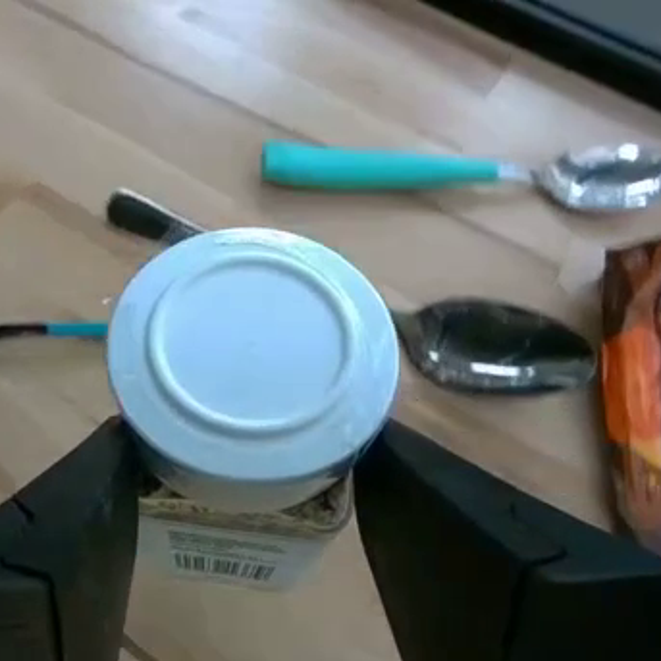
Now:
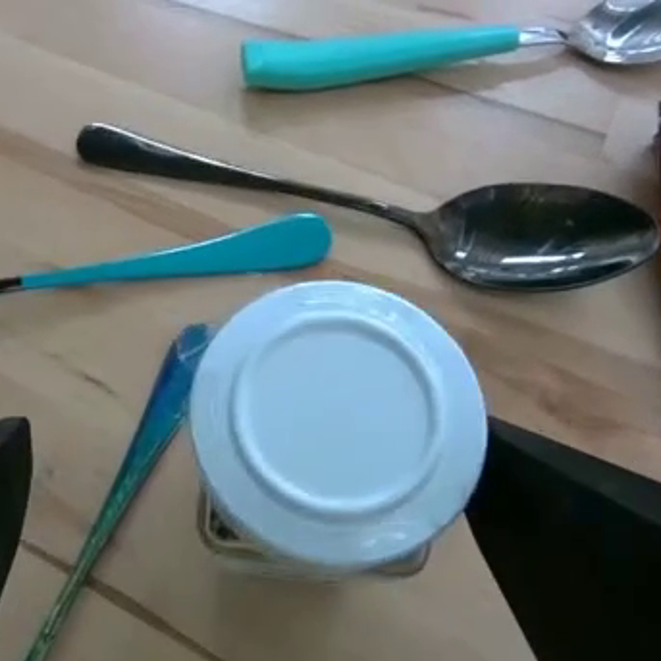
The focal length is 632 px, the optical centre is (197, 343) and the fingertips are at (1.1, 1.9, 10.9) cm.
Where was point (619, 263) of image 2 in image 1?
[563, 383]
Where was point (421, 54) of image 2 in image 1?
[415, 175]
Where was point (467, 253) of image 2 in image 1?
[439, 355]
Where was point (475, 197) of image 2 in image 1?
[451, 308]
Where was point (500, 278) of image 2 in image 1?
[466, 382]
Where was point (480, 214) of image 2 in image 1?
[454, 324]
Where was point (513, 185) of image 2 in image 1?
[483, 303]
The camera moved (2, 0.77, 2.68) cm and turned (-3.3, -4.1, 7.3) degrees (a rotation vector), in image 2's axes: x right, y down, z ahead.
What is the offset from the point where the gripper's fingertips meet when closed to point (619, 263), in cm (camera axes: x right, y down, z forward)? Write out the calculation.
Same point in image 1: (563, 383)
Lens distortion: small
Without the rotation = (563, 383) rotated by (3.3, 4.1, -7.3) degrees = (626, 296)
Disparity in y = 296 - 263 = 33 px
Pixels from centre = 296 - 343 = -47 px
Depth = (focal length * move down - pixels from centre * move ahead) / disparity = (632 * 0.77 - (-47) * 2.68) / 33 = (486.64 - (-125.96)) / 33 = 612.6 / 33 = 18.6 cm
Right of the camera: about 12.6 cm
Down from the camera: about -2.4 cm
Offset = (right, down, depth) - fingertips = (12.6, -2.4, 18.6) - (1.1, 1.9, 10.9) = (11.5, -4.3, 7.7) cm
If I closed now, would that point be between the fingertips? no
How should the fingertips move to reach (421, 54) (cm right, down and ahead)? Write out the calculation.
Same point in image 1: (415, 175)
Lens distortion: small
Without the rotation = (415, 175) rotated by (3.3, 4.1, -7.3) degrees = (445, 100)
Disparity in y = 100 - 54 = 46 px
Pixels from centre = 100 - 343 = -243 px
Depth = (focal length * move down - pixels from centre * move ahead) / disparity = (632 * 0.77 - (-243) * 2.68) / 46 = (486.64 - (-651.24)) / 46 = 1137.88 / 46 = 24.7 cm
Right of the camera: about 8.9 cm
Down from the camera: about -11.5 cm
Offset = (right, down, depth) - fingertips = (8.9, -11.5, 24.7) - (1.1, 1.9, 10.9) = (7.8, -13.4, 13.8) cm
If I closed now, would that point be between the fingertips? no
